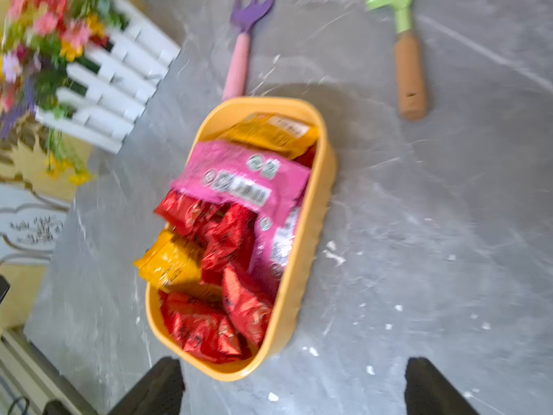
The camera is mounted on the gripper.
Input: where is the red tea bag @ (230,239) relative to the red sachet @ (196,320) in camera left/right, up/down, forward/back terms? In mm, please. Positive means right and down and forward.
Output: [+27, -65, +21]
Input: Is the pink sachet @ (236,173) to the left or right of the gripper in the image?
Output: left
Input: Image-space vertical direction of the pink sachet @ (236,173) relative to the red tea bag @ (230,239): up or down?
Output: up
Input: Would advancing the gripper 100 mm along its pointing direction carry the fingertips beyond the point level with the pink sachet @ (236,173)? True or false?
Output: false
